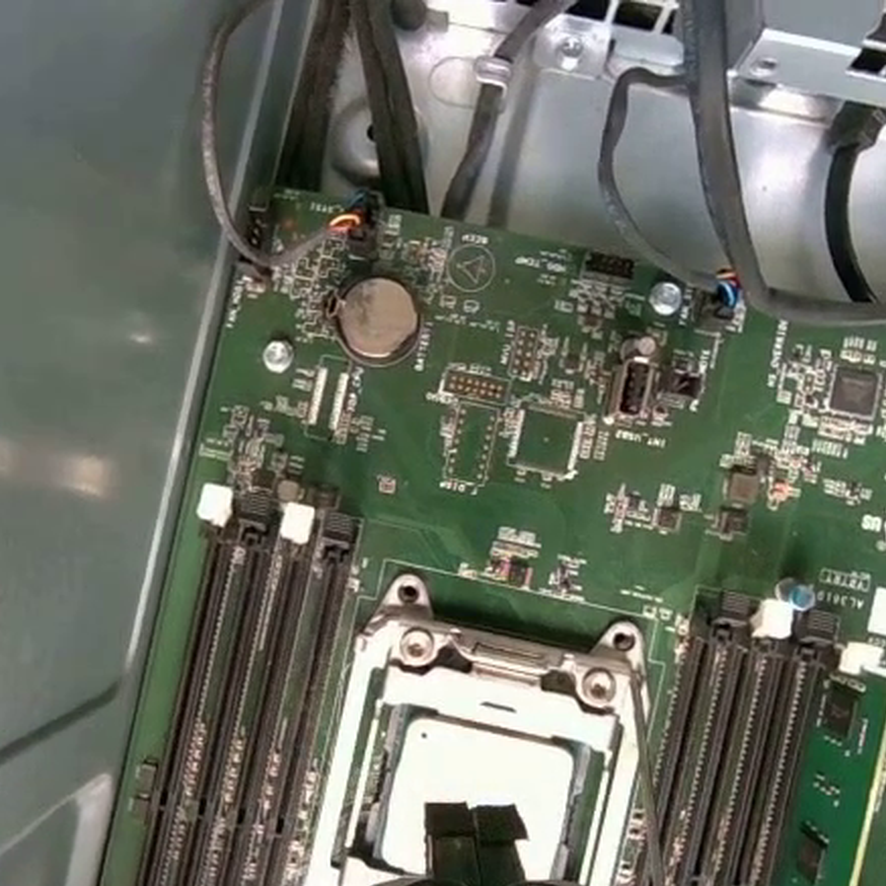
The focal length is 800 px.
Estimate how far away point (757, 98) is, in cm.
21.6
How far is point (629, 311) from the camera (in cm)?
20.5
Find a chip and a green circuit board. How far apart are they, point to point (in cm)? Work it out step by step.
Chip: pixel (854, 386), depth ≈ 20.2 cm
Green circuit board: pixel (554, 515), depth ≈ 20.5 cm
Offset in the image plane ≈ 8.3 cm
Depth offset = 20.5 - 20.2 = 0.3 cm
Total distance = sqrt(offset in the image plane^2 + depth offset^2) = sqrt(8.3^2 + 0.3^2) = 8.3 cm
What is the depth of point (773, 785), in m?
0.199
